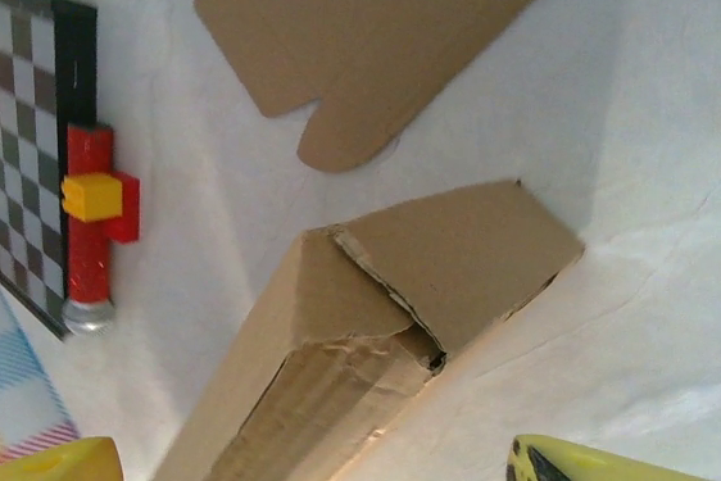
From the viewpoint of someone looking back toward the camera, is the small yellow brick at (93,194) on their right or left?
right
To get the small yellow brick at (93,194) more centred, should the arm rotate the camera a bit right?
no
